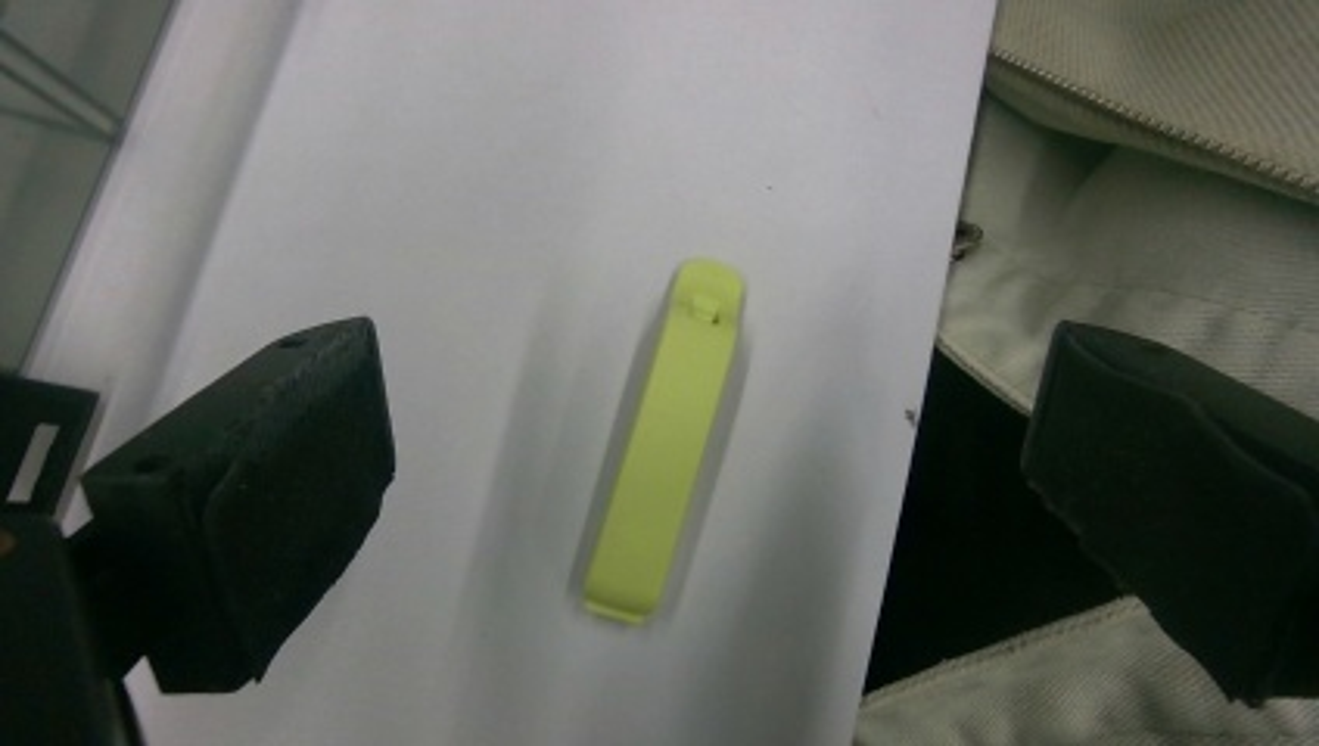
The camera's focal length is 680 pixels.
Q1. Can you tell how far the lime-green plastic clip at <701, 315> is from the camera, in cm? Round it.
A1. It's about 13 centimetres away.

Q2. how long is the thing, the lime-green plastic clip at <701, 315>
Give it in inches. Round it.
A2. About 3 inches, I think.

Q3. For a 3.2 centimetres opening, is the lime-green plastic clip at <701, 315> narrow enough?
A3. yes

